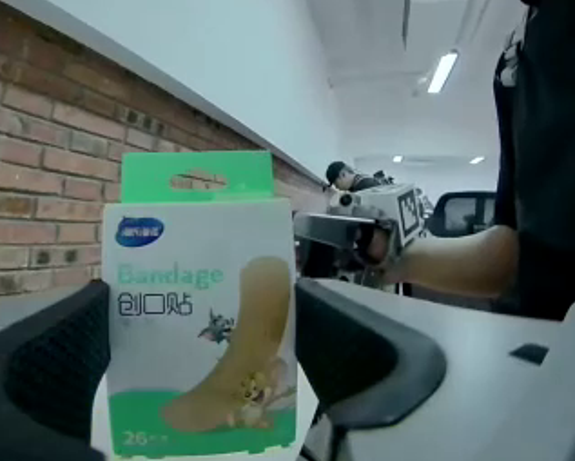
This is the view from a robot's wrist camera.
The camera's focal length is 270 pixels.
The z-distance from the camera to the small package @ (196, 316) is 9.6 cm.
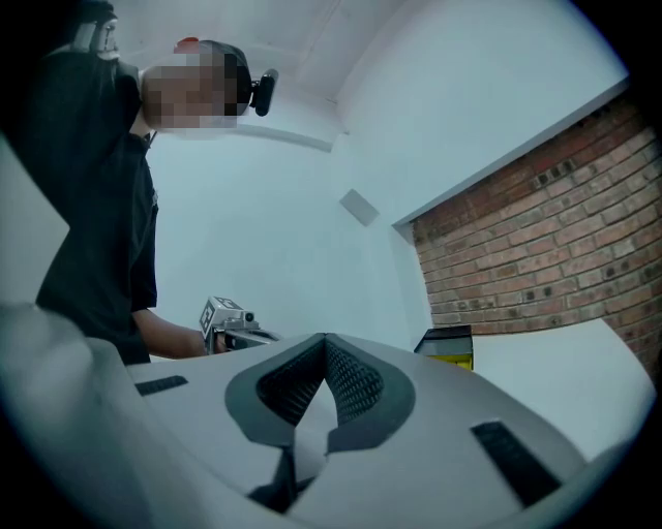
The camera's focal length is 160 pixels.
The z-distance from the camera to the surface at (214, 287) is 54.3 cm.
